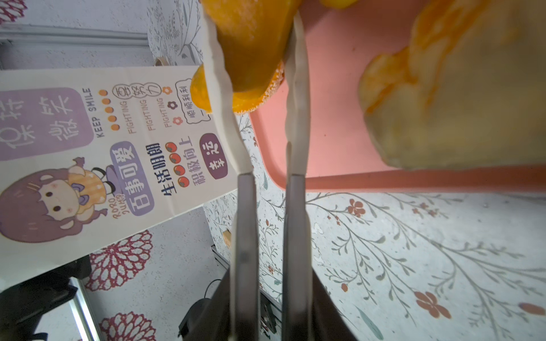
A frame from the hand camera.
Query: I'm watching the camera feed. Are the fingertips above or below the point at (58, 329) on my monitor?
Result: above
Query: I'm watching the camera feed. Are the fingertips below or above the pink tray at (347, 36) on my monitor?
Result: below
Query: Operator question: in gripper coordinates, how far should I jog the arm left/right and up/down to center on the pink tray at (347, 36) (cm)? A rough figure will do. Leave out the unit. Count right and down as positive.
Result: (5, -10)
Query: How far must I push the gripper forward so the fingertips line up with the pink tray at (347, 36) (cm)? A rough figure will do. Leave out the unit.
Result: 8
